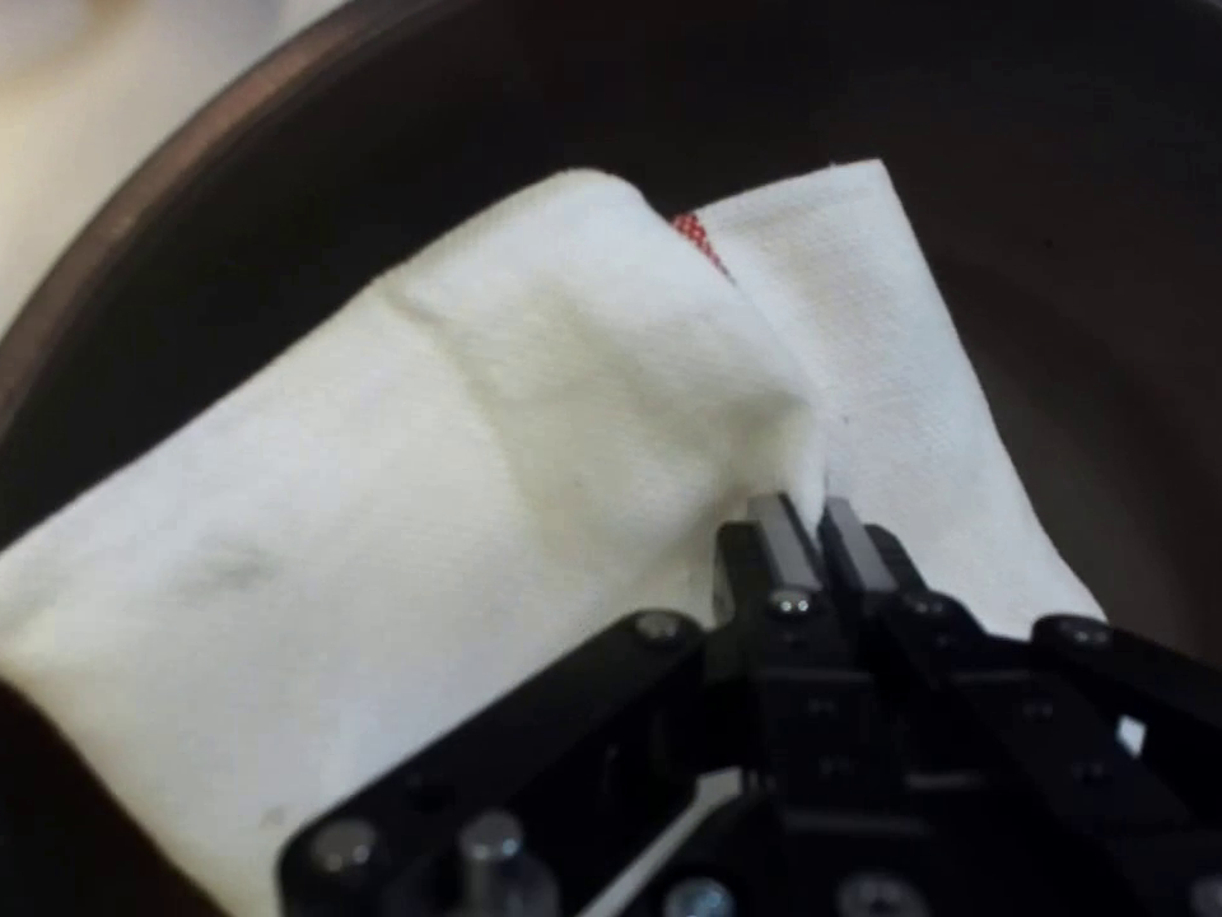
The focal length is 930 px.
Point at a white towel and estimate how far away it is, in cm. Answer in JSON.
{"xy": [457, 488], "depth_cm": 16.4}
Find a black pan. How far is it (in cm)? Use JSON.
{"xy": [1165, 173], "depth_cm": 19.2}
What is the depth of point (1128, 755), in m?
0.093
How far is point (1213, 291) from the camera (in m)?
0.203
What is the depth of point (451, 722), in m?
0.164
